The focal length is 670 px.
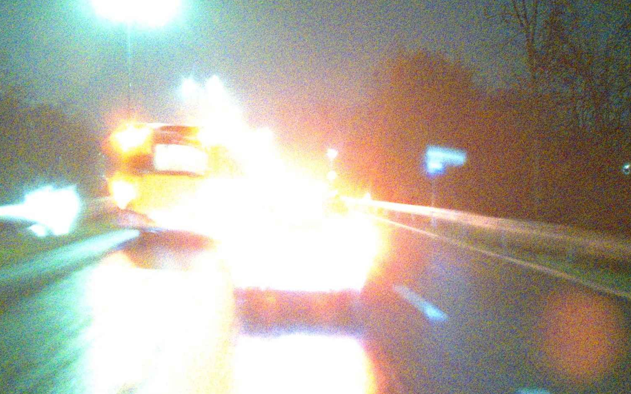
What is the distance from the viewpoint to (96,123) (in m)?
29.9

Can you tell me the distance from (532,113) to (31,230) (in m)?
24.3

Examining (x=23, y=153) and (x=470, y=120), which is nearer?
(x=470, y=120)

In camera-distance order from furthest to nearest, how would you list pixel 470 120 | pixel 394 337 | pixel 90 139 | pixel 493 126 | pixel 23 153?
1. pixel 23 153
2. pixel 493 126
3. pixel 90 139
4. pixel 470 120
5. pixel 394 337

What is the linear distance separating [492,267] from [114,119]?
2118 cm

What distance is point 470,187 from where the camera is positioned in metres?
28.0

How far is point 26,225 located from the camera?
16.4 metres

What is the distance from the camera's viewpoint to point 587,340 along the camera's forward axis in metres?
7.21

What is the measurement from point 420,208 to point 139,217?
45.6 ft

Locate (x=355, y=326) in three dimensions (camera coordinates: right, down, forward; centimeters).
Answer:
(46, 145, 792)

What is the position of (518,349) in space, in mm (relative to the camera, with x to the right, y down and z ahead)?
(2039, 1462, 6843)

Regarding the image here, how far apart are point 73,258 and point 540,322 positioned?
9.99m

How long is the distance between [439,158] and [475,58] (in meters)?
4.09

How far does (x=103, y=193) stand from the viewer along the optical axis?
98.2 feet

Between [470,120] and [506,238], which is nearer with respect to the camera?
[506,238]

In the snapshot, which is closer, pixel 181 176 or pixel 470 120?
pixel 181 176

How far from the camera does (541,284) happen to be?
1157 centimetres

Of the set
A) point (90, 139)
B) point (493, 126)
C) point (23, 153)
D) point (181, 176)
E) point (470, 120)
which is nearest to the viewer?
point (181, 176)

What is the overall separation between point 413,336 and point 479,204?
2181 centimetres

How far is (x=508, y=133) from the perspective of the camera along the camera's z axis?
33675 mm

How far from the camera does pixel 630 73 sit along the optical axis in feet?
109

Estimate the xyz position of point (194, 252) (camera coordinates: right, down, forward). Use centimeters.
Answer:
(-323, 141, 1795)

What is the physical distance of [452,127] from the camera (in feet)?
91.9
